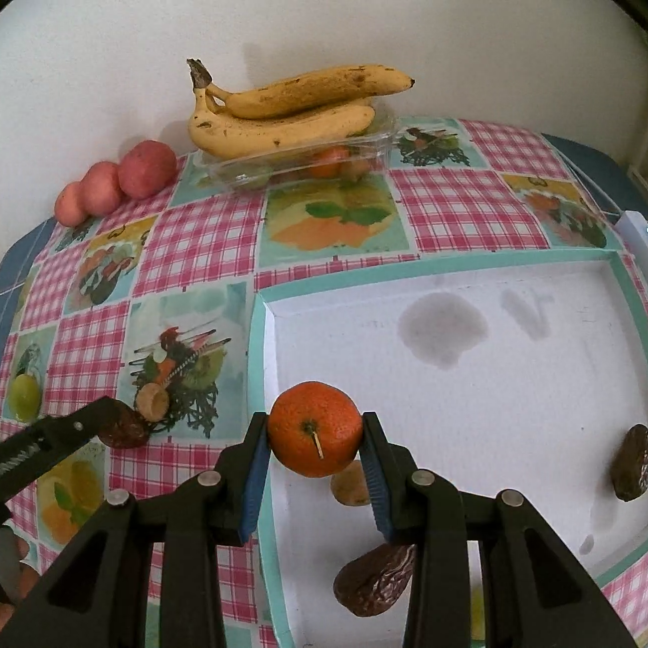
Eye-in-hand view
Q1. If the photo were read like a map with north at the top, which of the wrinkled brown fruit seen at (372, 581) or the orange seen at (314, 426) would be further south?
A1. the wrinkled brown fruit

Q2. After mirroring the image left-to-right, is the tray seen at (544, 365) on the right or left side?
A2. left

